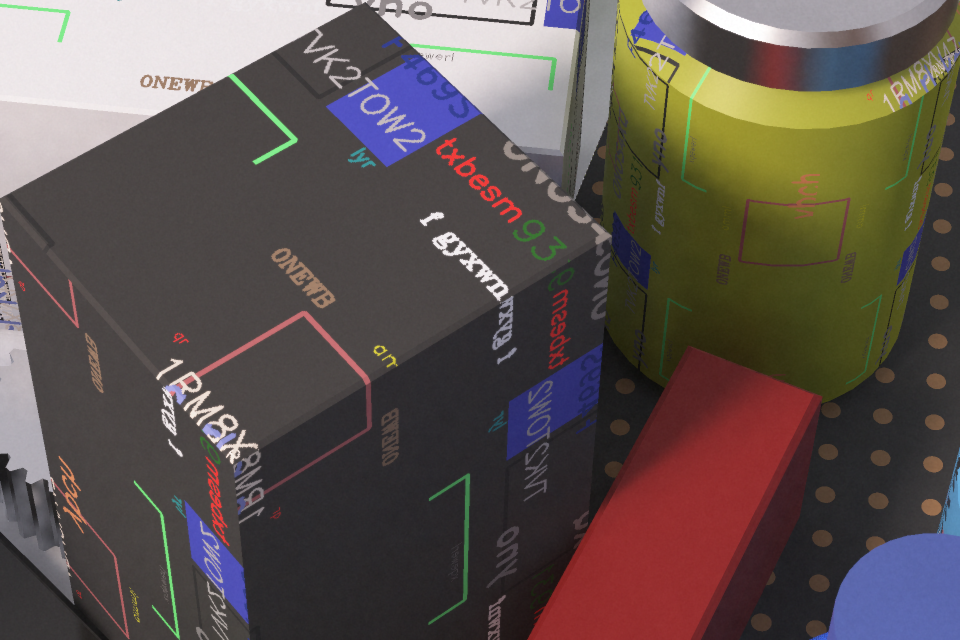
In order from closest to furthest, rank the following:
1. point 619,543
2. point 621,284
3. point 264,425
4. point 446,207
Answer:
point 264,425 → point 446,207 → point 619,543 → point 621,284

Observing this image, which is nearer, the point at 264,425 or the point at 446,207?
the point at 264,425

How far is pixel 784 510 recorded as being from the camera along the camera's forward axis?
0.520 m

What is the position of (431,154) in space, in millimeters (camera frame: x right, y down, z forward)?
(-8, -27, 440)

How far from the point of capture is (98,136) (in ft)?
1.700

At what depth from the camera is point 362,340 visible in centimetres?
41.6

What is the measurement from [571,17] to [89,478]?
13.4cm

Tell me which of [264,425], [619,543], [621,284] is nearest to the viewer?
[264,425]

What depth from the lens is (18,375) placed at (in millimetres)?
535

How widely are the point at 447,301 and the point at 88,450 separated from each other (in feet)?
0.260

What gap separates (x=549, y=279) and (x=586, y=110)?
7.50 inches

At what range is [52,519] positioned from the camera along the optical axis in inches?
20.87

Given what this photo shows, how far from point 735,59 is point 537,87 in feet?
0.163

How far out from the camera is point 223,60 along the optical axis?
0.520 metres

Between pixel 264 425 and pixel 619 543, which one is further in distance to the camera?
pixel 619 543

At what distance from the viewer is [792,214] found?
0.505 meters

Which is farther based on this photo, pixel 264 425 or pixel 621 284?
pixel 621 284

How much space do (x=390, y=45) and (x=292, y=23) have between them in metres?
0.075

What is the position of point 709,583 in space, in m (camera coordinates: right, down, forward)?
(0.041, 0.047, 0.484)

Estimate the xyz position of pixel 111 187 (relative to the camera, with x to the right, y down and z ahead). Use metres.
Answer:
(-0.059, -0.021, 0.434)

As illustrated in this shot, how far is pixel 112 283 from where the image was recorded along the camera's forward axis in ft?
1.385

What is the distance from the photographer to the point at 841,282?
1.721 ft
